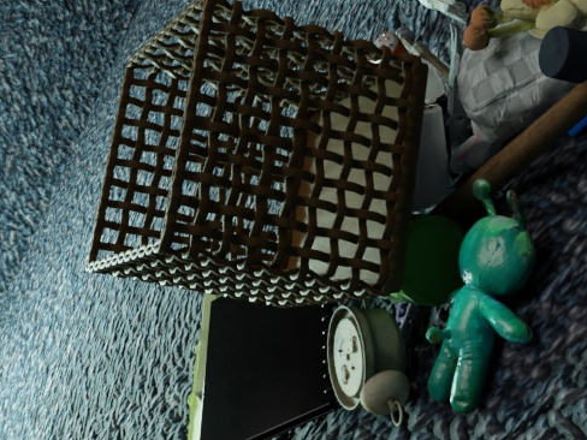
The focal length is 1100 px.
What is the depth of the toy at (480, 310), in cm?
92.5
